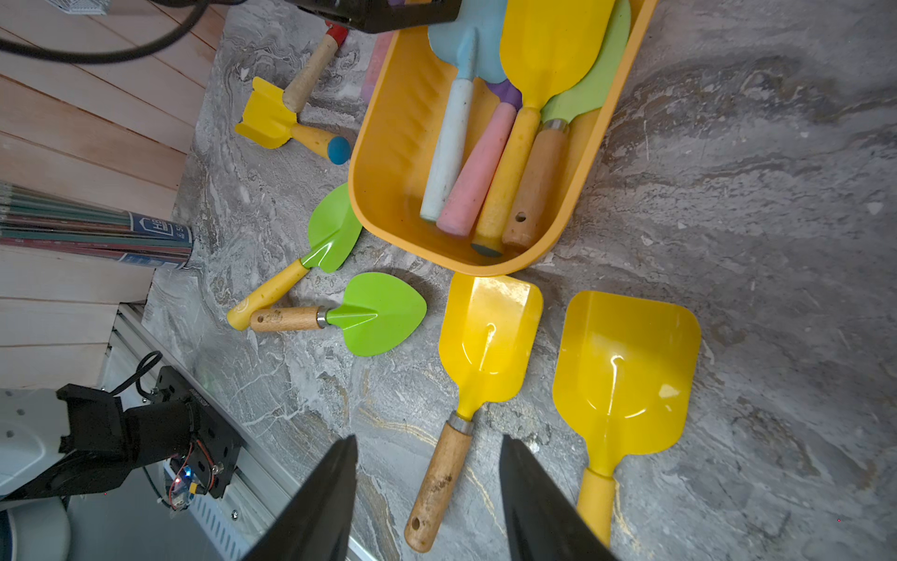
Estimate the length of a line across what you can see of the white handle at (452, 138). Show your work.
Physical size ≈ 10.7 cm
Edges: (432, 221), (467, 79)
Size in the image = √((467 − 432)² + (221 − 79)²) = 146 px
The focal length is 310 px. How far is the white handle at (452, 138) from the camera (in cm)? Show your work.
Depth = focal length × physical size ÷ size in the image = 310 × 10.7 ÷ 146 = 22.7 cm
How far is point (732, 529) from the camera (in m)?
0.169
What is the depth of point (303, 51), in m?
0.396
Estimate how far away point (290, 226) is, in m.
0.368
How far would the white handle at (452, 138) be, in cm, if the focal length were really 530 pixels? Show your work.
Depth = focal length × physical size ÷ size in the image = 530 × 10.7 ÷ 146 = 38.8 cm
